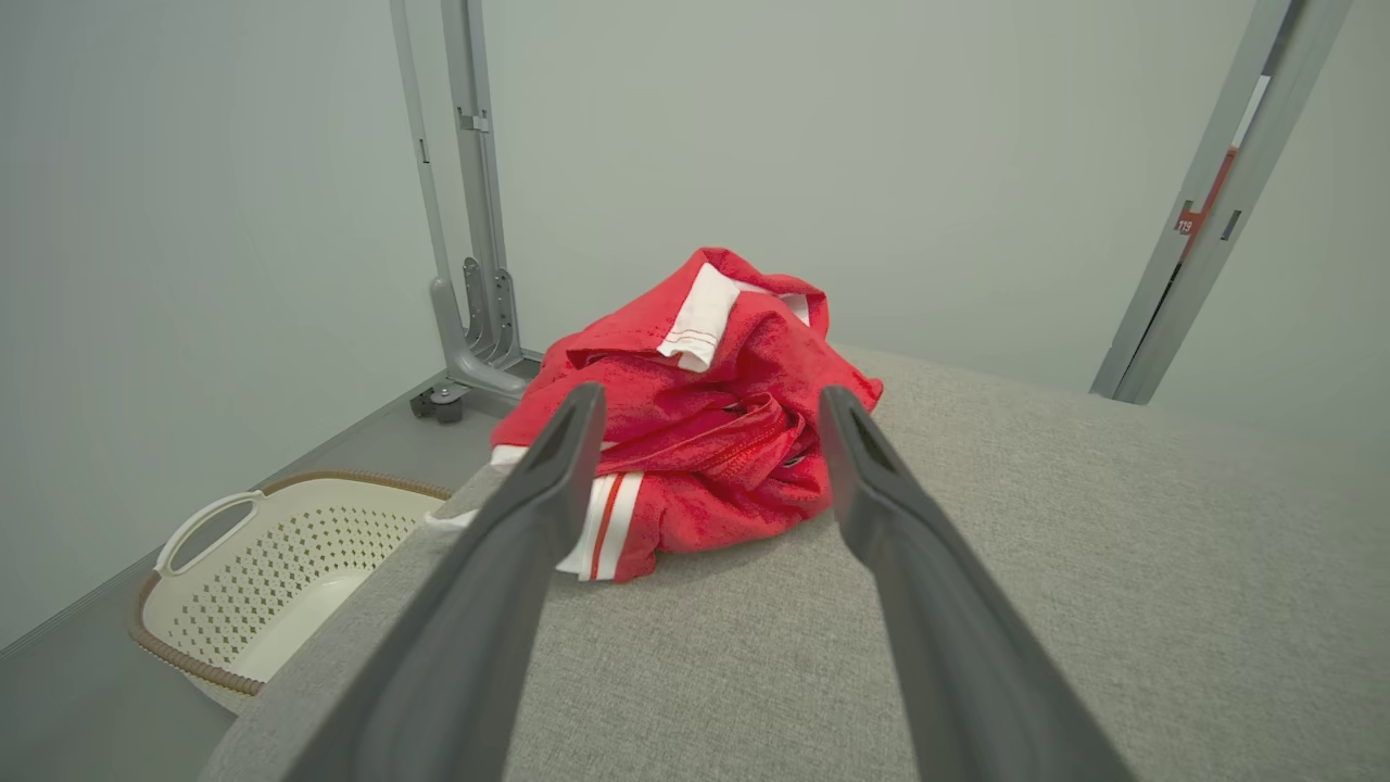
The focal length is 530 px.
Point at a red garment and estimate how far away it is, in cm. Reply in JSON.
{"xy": [711, 360], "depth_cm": 24.1}
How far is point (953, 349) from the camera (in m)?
0.753
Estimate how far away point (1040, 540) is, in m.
0.284
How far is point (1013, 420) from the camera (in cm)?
39.1
